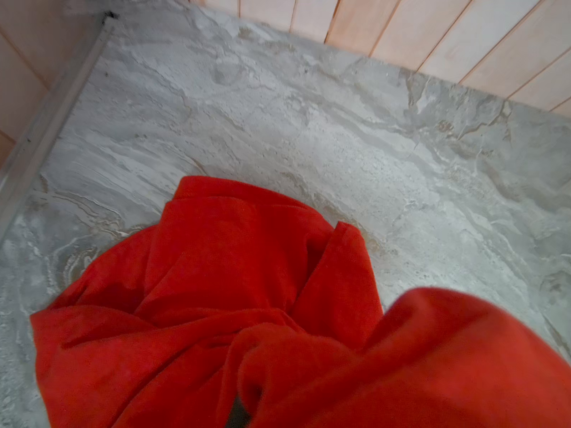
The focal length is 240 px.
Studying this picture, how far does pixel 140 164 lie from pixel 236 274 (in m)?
0.137

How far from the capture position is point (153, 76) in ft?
0.814

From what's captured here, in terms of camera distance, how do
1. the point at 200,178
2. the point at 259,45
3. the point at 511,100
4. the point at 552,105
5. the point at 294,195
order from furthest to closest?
the point at 552,105
the point at 511,100
the point at 259,45
the point at 294,195
the point at 200,178

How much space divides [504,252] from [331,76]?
26.2 cm

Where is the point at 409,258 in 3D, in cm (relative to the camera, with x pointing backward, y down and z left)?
(-24.4, 4.1, -12.0)

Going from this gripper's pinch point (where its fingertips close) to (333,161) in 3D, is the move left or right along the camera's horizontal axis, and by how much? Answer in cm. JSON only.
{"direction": "right", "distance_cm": 5.7}

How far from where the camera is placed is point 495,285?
25.4 centimetres

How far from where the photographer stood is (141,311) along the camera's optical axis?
0.160 metres

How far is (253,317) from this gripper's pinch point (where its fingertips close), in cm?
6.6

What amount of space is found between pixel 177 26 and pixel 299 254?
281 millimetres

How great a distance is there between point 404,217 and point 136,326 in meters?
0.253

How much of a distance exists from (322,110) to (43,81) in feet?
1.047

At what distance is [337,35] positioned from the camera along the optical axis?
32.5cm

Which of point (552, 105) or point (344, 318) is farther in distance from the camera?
point (552, 105)

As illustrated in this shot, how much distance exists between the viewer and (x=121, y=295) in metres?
0.173

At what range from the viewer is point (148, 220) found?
20.4 cm

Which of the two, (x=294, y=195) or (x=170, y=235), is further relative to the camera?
(x=294, y=195)

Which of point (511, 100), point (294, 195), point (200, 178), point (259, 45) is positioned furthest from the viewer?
point (511, 100)

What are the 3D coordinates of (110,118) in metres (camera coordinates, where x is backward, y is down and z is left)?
(-0.225, -0.087, 0.171)

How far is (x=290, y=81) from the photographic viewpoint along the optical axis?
0.281 metres

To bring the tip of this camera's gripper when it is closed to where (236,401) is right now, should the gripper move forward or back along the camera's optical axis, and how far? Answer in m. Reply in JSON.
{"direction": "back", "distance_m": 0.028}

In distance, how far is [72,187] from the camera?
0.199 meters

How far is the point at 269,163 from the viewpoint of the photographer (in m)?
0.244

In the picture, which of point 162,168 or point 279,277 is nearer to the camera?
point 279,277

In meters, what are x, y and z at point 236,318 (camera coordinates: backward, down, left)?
(-0.153, 0.063, 0.032)

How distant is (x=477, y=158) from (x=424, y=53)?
146 mm

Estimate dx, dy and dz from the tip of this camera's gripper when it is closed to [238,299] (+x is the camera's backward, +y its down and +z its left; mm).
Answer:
(-78, 5, 28)
